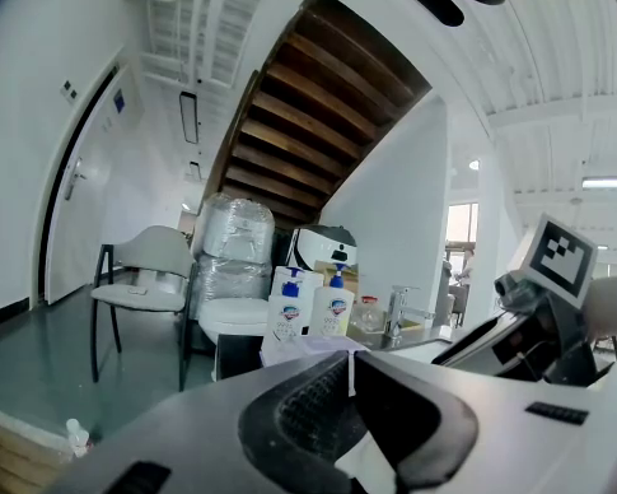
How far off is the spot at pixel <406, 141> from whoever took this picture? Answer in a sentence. The distance between the lens and the spot at pixel <406, 141> is 1.545 meters.
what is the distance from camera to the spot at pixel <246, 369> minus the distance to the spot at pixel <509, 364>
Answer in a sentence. The camera's distance to the spot at pixel <246, 369> is greater than its distance to the spot at pixel <509, 364> by 0.189 meters.
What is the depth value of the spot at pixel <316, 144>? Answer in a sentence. The distance between the lens and the spot at pixel <316, 144> is 1.879 meters.
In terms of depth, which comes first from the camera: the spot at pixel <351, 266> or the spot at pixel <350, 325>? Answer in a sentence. Looking at the spot at pixel <351, 266> and the spot at pixel <350, 325>, what sits nearer the lens is the spot at pixel <350, 325>.
